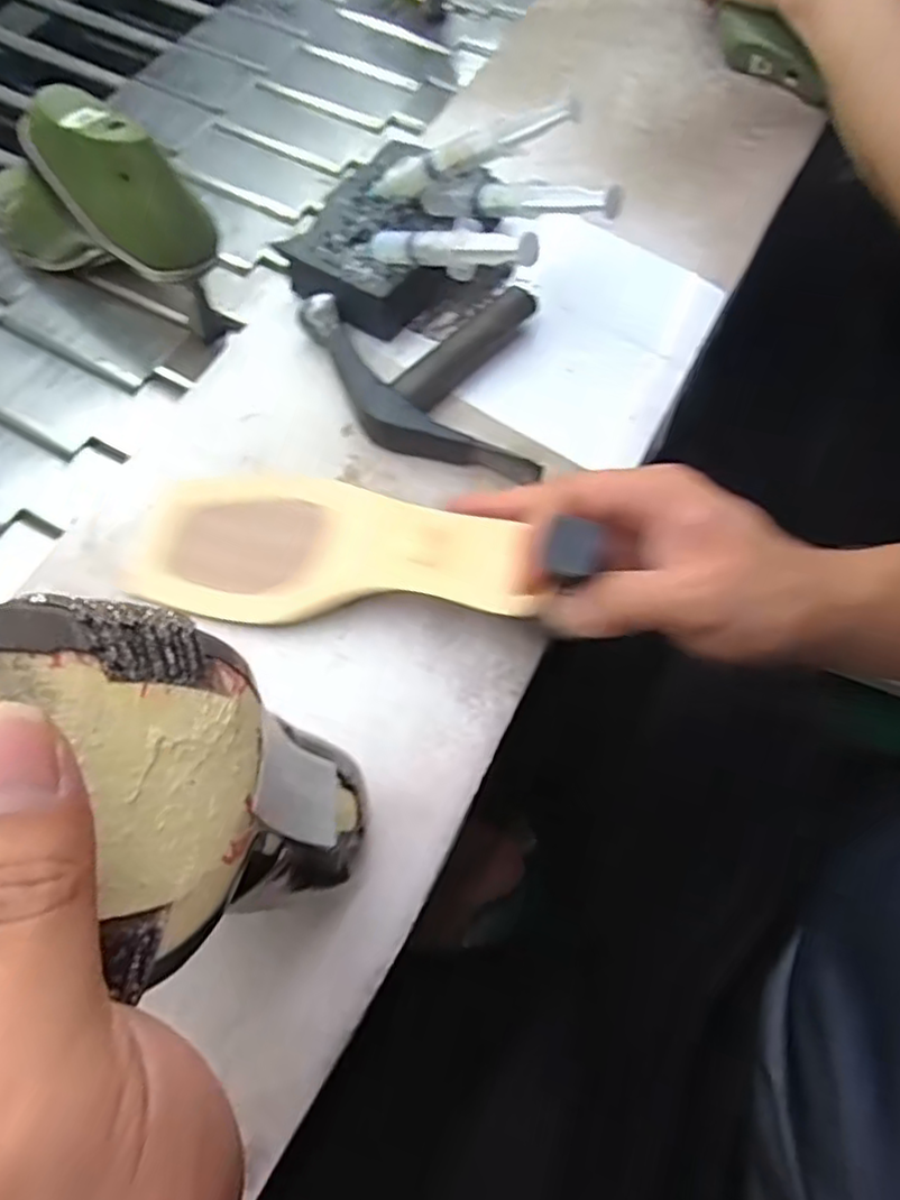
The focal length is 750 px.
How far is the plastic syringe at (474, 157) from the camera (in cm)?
42.4
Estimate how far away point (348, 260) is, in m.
0.444
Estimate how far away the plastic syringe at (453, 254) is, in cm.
39.5
